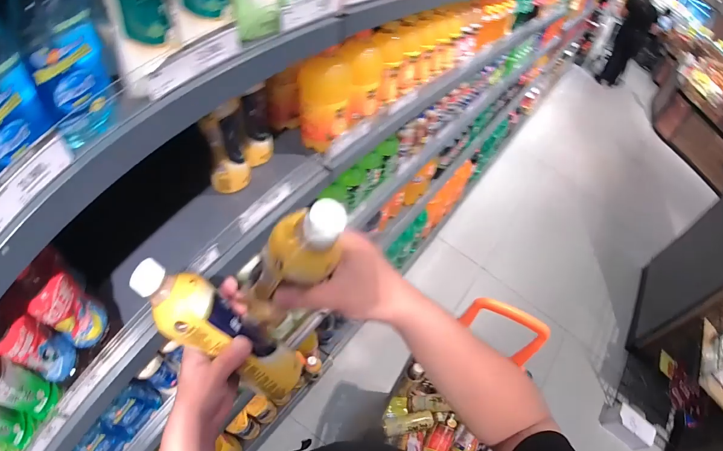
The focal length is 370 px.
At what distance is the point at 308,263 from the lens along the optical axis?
12.07 inches

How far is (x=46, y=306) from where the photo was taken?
0.267 m

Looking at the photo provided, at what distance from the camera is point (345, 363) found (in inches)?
61.32

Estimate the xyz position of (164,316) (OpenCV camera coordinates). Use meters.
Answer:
(-0.173, 0.075, 0.285)

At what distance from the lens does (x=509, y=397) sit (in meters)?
0.365

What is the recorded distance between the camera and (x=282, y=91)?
0.624m

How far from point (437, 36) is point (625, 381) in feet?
6.830

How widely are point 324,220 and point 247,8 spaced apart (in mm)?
239

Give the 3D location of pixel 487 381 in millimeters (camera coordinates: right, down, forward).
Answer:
(141, 167, 363)

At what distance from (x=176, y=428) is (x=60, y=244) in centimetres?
26.3

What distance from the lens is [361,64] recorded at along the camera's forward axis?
57.5 centimetres

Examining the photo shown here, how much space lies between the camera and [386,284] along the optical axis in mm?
354

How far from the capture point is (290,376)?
384mm

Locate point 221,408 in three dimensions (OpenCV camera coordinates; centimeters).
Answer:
(-15.2, 19.3, 34.2)

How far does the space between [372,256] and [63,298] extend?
0.334 m

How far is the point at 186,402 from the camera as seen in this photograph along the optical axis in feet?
1.050

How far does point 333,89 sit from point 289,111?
13.4 cm
